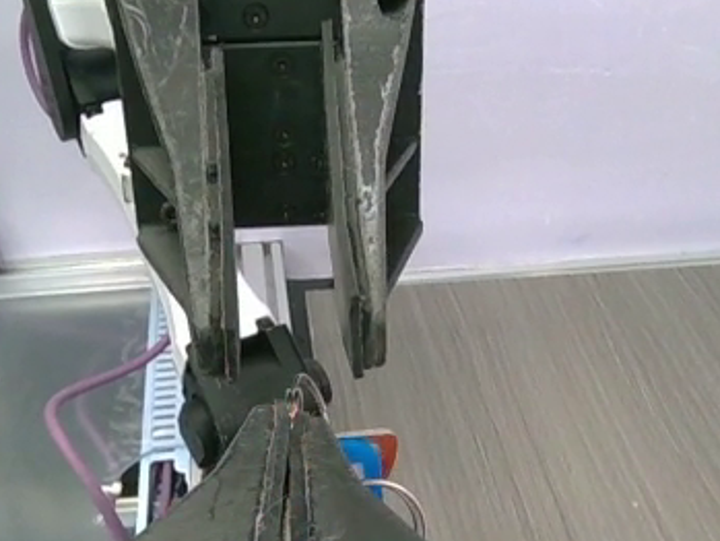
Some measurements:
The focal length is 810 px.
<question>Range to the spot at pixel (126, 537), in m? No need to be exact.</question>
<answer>Estimated at 0.53 metres.</answer>
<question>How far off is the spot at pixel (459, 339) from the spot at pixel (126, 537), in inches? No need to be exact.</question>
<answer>Roughly 13 inches in a straight line.</answer>
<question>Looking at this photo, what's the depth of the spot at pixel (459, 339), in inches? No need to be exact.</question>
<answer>It's about 28 inches away.</answer>
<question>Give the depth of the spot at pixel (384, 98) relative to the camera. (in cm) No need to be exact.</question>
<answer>The camera is 18 centimetres from the spot at pixel (384, 98).</answer>
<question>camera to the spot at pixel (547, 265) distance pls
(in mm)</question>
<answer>Close to 806 millimetres.</answer>
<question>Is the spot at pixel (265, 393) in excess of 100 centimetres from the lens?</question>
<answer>No.</answer>
